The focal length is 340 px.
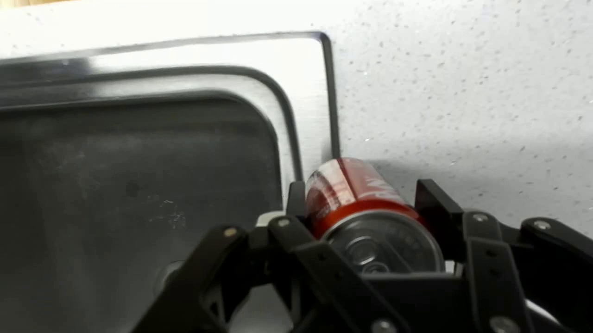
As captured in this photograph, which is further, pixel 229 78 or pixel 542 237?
pixel 229 78

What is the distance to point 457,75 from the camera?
0.24 metres

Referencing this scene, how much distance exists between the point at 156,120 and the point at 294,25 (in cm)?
24.8

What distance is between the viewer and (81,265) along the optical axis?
487mm

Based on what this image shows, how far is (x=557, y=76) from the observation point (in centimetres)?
23.1

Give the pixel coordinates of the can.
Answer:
(355, 189)

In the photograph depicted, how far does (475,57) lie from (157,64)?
238 millimetres

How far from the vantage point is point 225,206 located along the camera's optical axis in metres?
0.44

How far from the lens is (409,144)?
25.7 cm

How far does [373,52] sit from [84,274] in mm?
503

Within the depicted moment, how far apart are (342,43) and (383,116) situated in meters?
0.06

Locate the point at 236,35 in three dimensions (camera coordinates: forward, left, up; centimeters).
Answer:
(25.7, 4.8, 9.7)

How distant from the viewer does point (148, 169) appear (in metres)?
0.44

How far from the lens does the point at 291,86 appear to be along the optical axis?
0.843ft

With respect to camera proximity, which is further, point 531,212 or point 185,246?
point 185,246

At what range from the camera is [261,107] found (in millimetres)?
270

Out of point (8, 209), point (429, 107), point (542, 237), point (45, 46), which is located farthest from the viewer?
point (8, 209)

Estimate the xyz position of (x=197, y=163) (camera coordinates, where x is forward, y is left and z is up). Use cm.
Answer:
(42.8, 12.9, 0.0)
